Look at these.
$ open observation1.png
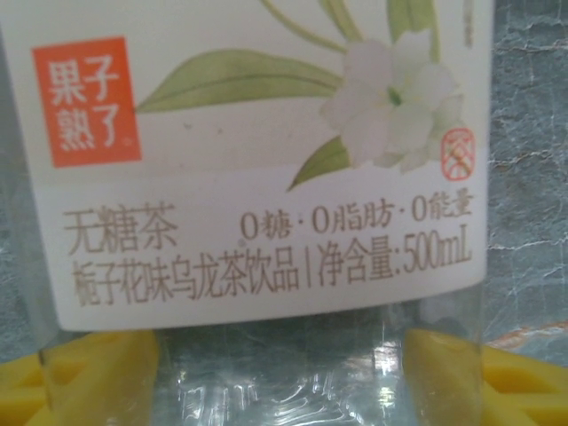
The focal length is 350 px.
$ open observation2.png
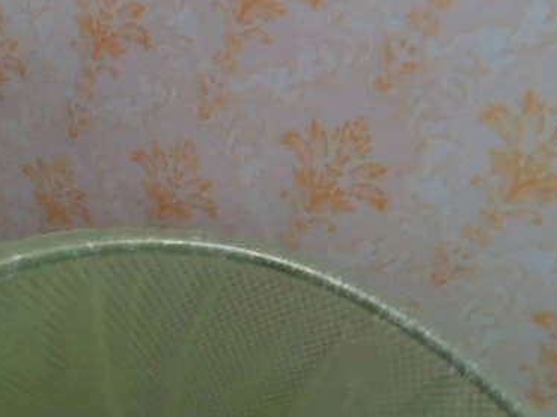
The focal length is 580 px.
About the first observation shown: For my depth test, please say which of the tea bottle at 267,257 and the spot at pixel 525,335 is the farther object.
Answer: The spot at pixel 525,335
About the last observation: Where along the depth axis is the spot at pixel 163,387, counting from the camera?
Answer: About 9.0 inches
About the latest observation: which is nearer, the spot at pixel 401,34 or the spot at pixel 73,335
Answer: The spot at pixel 73,335
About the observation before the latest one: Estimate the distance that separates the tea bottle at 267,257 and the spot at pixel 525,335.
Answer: About 4.0 inches
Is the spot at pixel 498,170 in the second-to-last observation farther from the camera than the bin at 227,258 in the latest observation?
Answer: No
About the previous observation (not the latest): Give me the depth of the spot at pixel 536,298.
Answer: About 4.2 inches
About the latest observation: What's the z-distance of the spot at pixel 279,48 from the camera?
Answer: About 10.5 inches
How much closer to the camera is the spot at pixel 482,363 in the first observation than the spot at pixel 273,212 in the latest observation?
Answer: 9.1 inches
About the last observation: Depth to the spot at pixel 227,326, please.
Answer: About 8.5 inches
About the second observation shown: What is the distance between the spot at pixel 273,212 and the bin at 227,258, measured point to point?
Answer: About 4.0 inches
